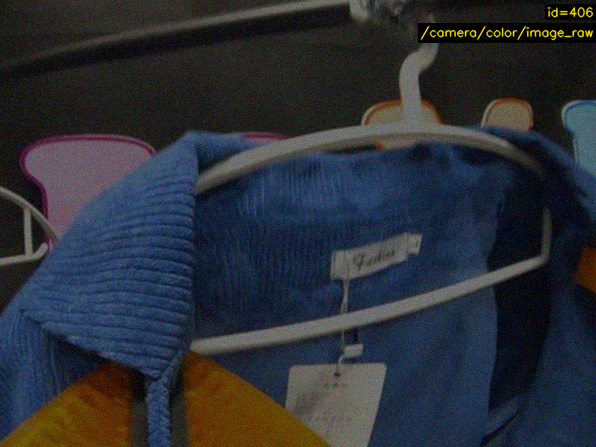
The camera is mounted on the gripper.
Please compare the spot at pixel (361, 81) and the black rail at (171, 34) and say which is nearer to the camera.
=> black rail at (171, 34)
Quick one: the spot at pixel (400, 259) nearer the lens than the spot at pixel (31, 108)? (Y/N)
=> Y.
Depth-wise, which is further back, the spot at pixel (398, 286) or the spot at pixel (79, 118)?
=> spot at pixel (79, 118)
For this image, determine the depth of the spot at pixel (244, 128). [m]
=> 0.527
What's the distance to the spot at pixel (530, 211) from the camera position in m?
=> 0.274
